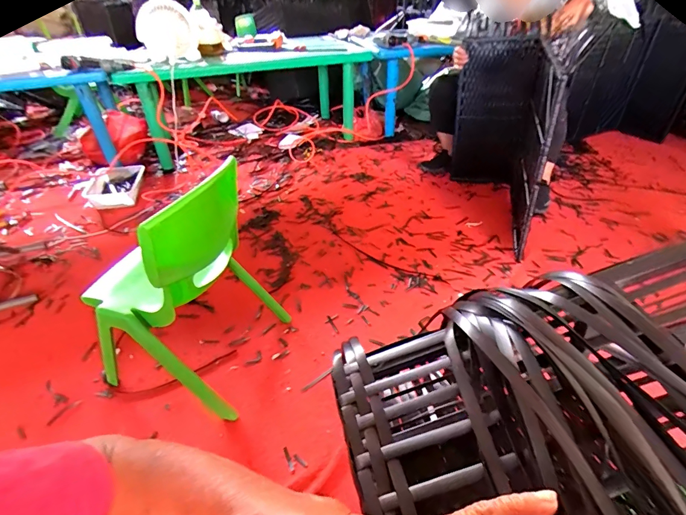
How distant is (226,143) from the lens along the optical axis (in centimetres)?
215.0

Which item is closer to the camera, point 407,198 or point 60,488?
point 60,488

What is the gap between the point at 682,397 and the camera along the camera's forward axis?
236 mm

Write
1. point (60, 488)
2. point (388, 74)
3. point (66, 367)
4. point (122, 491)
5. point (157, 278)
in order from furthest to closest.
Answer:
1. point (388, 74)
2. point (66, 367)
3. point (157, 278)
4. point (122, 491)
5. point (60, 488)

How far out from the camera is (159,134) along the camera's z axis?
68.55 inches

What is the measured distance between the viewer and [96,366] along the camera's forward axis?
3.428 feet

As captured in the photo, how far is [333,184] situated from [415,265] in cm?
64.9

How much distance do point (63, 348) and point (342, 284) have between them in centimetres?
83.6

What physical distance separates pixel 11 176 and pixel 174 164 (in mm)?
854

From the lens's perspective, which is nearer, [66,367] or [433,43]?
[66,367]

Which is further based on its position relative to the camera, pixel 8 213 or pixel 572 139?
pixel 572 139

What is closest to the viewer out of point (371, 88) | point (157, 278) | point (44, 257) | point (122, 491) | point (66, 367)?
point (122, 491)

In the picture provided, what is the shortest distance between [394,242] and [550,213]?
0.703 metres

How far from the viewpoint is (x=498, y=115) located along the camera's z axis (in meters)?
1.648

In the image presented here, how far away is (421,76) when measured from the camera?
100.30 inches

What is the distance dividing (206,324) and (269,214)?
58.7cm

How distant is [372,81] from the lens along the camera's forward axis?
2.364 m

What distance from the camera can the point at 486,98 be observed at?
5.265 feet

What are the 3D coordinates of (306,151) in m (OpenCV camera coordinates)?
(-0.193, -0.564, 2.001)

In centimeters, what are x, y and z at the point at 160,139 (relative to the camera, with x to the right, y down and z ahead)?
(-85.4, -55.5, 176.9)

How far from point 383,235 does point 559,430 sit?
1.250m

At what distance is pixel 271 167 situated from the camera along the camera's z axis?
189.1 cm

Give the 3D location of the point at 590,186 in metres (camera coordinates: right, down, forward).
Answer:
(1.168, -0.334, 1.783)
